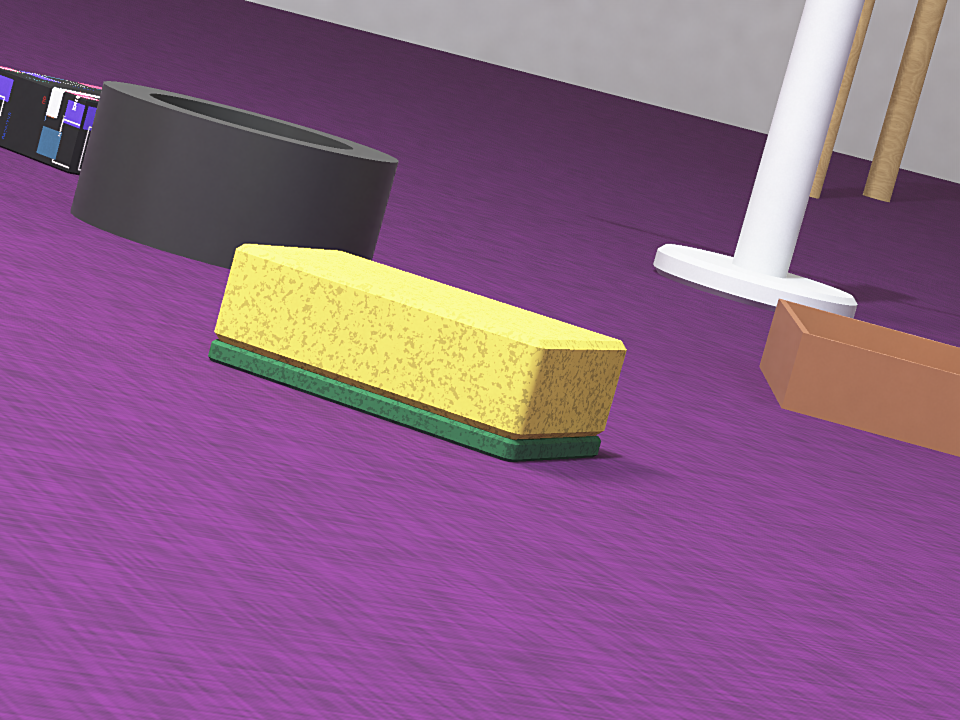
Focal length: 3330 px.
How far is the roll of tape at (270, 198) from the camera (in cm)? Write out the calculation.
Real span ≈ 10.8 cm
Edge pixels: (86, 149), (380, 228)
Apparent span = √((380 - 86)² + (228 - 149)²) = 304 px
Distance = focal length × real span / apparent span = 3330 × 10.8 / 304 = 118.3 cm
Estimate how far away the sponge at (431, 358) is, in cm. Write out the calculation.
Real span ≈ 11.2 cm
Edge pixels: (225, 292), (608, 415)
Apparent span = √((608 - 225)² + (415 - 292)²) = 402 px
Distance = focal length × real span / apparent span = 3330 × 11.2 / 402 = 92.8 cm
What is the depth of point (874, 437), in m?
1.181
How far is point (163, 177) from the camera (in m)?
1.155
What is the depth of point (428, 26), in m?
4.306
